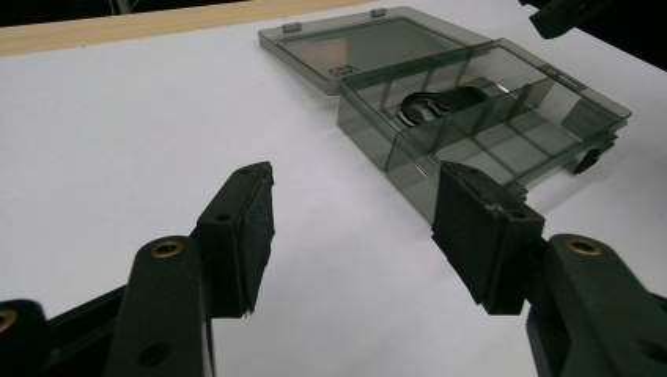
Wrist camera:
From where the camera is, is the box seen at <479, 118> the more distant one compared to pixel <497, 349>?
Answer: yes
